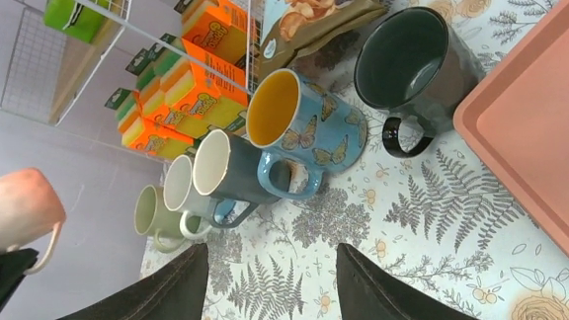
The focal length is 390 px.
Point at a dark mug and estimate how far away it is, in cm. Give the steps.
Position in the image: (418, 69)
Opposite edges: (374, 32), (451, 128)
Size in the image = sqrt((451 - 374)^2 + (128 - 32)^2) = 123 px
Actual size ≈ 11.4 cm
Distance = focal length * actual size / size in the image = 390 * 11.4 / 123 = 36.1 cm
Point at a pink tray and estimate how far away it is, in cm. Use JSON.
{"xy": [524, 120], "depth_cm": 31.0}
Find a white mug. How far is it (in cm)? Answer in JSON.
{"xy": [16, 207], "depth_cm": 43.2}
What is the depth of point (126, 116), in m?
0.65
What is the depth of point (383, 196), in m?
0.41
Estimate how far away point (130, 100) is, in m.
0.64
